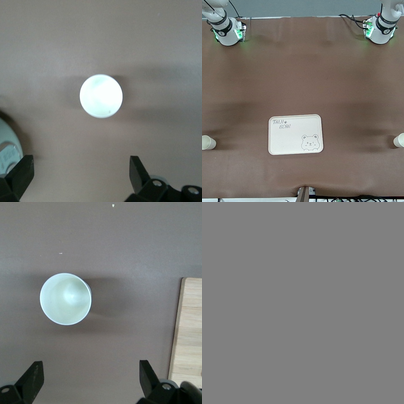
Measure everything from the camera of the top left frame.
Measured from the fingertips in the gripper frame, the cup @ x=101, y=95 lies 30 mm to the right, 62 mm up and 184 mm forward.
